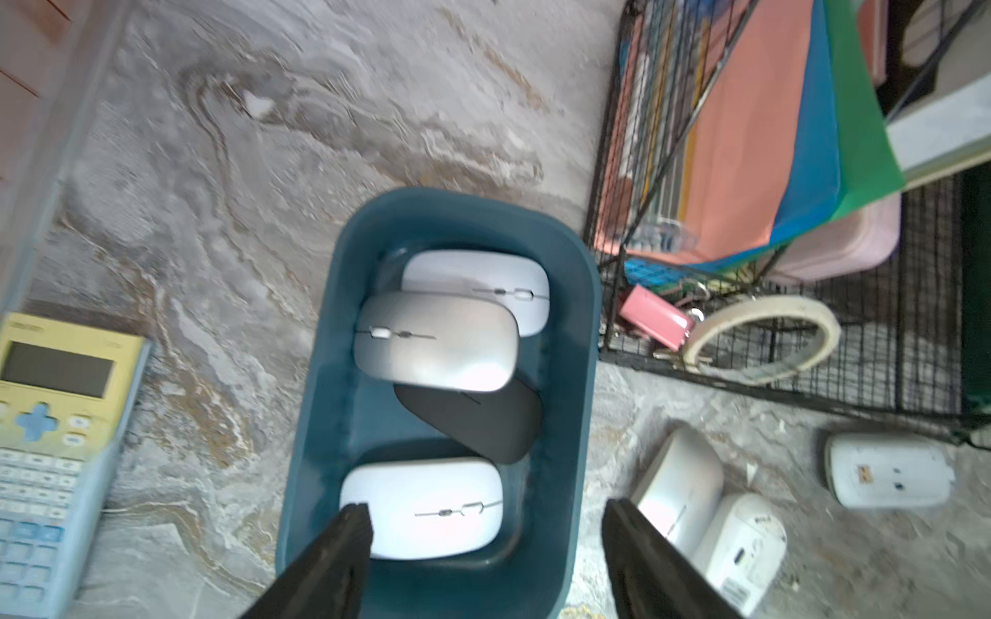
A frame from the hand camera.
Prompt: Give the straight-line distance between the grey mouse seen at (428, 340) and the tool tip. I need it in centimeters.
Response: 13.3

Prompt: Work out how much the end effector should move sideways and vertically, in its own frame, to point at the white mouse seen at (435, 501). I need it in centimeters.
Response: 3.4 to the left, 11.9 down

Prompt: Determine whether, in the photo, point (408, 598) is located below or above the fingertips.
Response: below

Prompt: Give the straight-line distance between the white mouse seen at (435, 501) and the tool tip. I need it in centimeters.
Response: 15.5

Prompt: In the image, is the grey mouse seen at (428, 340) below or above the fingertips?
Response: above

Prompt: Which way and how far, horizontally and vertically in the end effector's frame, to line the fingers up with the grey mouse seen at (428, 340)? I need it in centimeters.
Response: 3.6 to the left, 2.3 down

